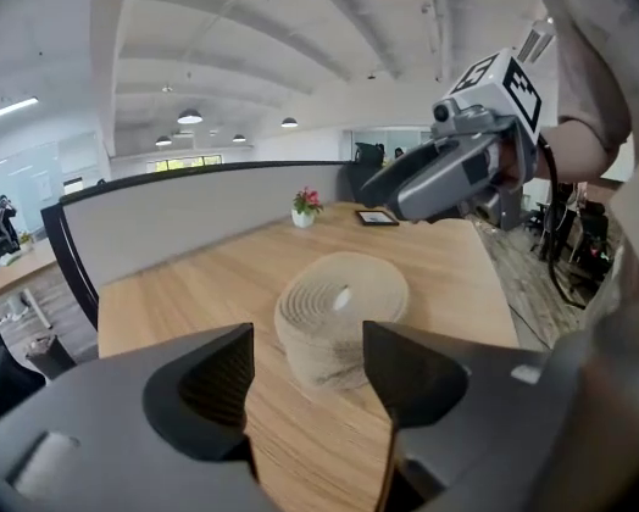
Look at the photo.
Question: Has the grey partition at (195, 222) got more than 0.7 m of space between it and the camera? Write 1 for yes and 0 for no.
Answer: 0

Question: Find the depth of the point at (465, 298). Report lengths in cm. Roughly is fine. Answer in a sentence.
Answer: Relative to the camera, the point at (465, 298) sits at a depth of 32 cm.

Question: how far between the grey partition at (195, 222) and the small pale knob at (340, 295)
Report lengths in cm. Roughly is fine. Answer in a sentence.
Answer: The distance separating the grey partition at (195, 222) and the small pale knob at (340, 295) is roughly 53 cm.

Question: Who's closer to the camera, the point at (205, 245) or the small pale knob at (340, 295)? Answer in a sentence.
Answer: Of the point at (205, 245) and the small pale knob at (340, 295), the one in front from the camera's view is the small pale knob at (340, 295).

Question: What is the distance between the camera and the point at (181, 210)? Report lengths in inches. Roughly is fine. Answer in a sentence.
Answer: From the viewpoint of this photo, the point at (181, 210) is 19 in away.

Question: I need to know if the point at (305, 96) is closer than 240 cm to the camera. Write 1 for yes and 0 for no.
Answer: 0

